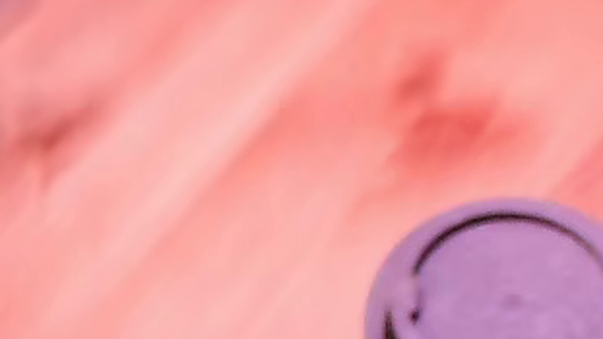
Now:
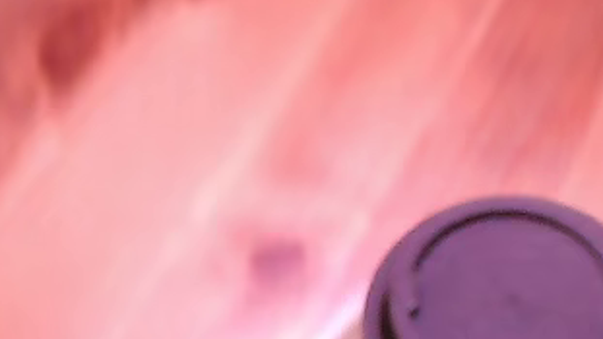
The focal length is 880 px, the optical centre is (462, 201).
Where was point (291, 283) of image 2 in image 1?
out of view
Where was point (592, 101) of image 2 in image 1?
out of view
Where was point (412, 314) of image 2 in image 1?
moved
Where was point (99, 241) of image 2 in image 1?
out of view
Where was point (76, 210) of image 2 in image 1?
out of view
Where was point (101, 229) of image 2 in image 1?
out of view
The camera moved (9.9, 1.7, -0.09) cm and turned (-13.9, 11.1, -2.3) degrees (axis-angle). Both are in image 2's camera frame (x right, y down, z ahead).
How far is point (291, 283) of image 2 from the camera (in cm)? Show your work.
In image 1: out of view, so can't triangulate
Depth: about 24.0 cm
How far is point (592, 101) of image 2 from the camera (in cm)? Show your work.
In image 1: out of view, so can't triangulate
Depth: about 28.4 cm
